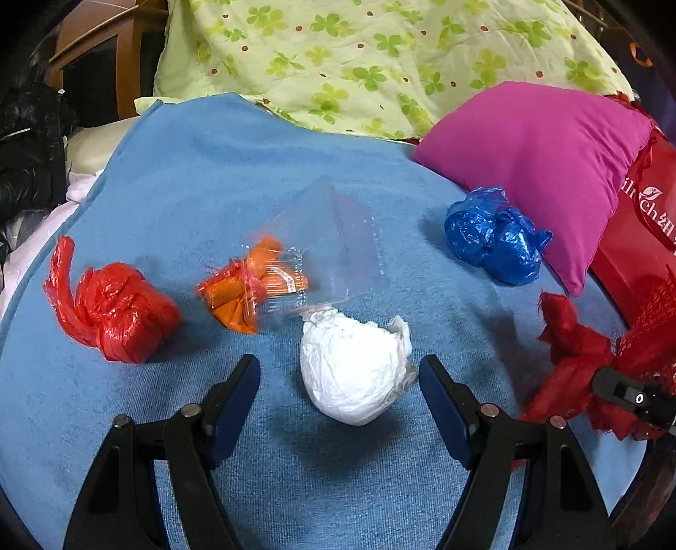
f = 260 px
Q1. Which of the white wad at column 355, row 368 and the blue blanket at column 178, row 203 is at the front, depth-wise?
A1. That's the white wad.

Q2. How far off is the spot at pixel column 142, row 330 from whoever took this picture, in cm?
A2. Roughly 11.0 centimeters from the viewpoint.

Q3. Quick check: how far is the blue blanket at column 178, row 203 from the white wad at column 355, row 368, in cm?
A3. Somewhere around 26.6 centimeters.

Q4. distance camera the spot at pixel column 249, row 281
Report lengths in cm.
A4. That's 16.1 centimeters.

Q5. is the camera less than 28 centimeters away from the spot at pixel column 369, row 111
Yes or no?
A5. no

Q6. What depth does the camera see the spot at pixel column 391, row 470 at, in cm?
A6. Looks like 10.9 centimeters.

